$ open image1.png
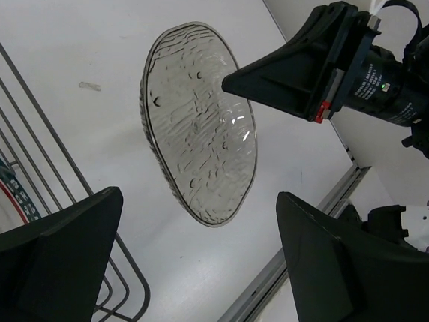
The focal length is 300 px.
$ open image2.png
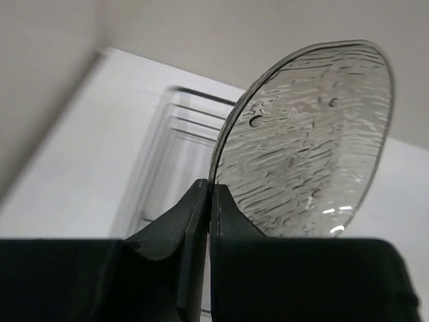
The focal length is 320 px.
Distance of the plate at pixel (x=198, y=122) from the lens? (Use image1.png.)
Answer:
Approximately 228 millimetres
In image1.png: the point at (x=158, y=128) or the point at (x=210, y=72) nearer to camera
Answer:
The point at (x=158, y=128)
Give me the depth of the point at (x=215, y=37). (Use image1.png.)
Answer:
Approximately 236 millimetres
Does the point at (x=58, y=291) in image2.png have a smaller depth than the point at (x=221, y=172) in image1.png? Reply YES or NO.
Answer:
YES
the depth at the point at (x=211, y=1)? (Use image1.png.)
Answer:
Approximately 638 millimetres
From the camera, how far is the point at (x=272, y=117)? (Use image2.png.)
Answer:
Approximately 139 millimetres
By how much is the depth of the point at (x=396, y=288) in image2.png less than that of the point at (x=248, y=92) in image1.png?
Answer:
235 millimetres
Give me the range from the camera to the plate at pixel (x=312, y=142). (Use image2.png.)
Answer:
Approximately 171 millimetres
